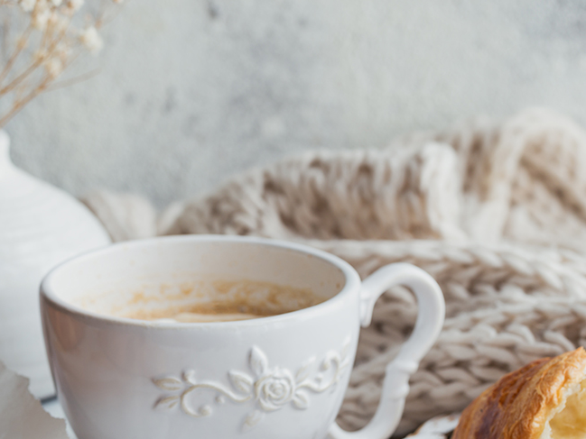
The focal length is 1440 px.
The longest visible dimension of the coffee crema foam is 8.5 centimetres.
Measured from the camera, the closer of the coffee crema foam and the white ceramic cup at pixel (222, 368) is the white ceramic cup.
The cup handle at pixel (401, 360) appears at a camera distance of 51.0 centimetres.
